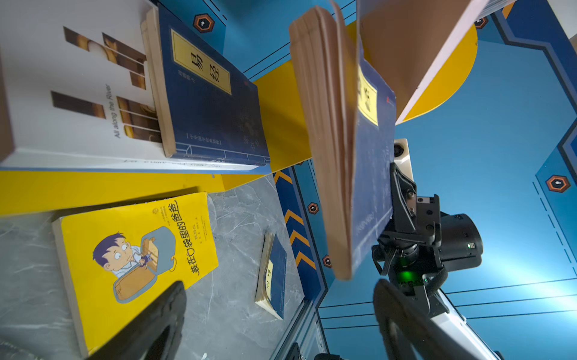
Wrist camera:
(1) Which direction word would mislead someone about where the white book at (71, 87) is relative to the navy book at (371, 174), left or right?
Solution: right
(2) If the picture were gradually cropped from its right side, which of the white book at (71, 87) or the navy book at (371, 174) would survive longer?
Solution: the white book
